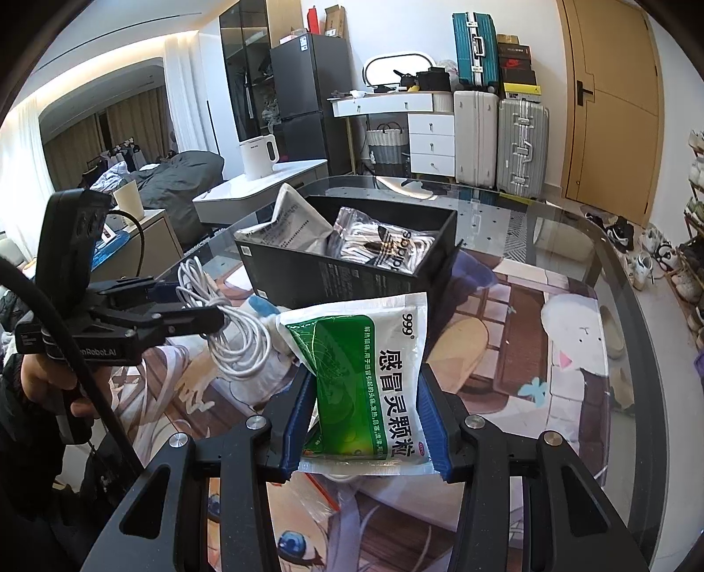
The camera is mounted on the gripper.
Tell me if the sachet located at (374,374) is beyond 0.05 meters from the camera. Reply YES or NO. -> YES
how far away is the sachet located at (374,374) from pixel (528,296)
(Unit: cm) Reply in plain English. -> The segment joining pixel (528,296) and the sachet located at (374,374) has a length of 21.5 centimeters.
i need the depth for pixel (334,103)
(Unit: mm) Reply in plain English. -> The camera is separated from pixel (334,103) by 1876 millimeters.
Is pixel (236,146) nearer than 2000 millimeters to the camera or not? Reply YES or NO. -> NO
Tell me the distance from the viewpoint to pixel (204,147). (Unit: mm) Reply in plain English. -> Pixel (204,147) is at a depth of 2918 millimeters.
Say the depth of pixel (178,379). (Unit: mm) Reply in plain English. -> In this image, the depth of pixel (178,379) is roughly 205 millimeters.
